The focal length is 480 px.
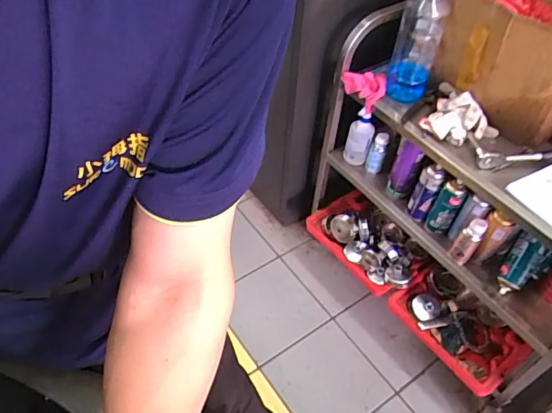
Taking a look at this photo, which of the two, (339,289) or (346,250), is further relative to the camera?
(339,289)

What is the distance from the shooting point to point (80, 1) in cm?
22.1

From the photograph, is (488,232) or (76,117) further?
(488,232)

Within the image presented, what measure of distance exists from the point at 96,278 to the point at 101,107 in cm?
29.3

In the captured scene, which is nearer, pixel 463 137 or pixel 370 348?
pixel 463 137

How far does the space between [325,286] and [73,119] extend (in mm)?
1542

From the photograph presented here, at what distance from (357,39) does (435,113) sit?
11.14 inches

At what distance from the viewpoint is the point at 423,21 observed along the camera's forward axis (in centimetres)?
115.6

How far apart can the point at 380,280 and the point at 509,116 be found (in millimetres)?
611

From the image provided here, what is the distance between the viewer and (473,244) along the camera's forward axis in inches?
46.69

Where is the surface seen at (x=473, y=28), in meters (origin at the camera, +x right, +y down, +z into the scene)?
(0.442, -0.398, 1.068)

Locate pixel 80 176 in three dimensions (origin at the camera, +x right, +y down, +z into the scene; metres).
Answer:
(-0.118, -0.018, 0.290)

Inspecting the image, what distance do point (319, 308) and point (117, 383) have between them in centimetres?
132.5

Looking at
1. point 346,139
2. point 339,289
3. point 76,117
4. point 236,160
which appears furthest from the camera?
point 339,289

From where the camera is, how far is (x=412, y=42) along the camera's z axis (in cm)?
120.4

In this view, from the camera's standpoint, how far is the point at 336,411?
1433 mm

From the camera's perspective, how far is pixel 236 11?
0.252m

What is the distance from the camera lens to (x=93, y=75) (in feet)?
0.796

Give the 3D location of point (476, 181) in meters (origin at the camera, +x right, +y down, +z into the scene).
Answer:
(0.460, -0.057, 1.096)

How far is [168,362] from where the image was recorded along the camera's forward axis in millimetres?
365

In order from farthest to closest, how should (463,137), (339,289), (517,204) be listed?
(339,289), (463,137), (517,204)

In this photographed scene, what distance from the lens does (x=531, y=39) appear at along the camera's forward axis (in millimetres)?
1005

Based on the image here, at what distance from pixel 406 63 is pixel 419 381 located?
0.970 m
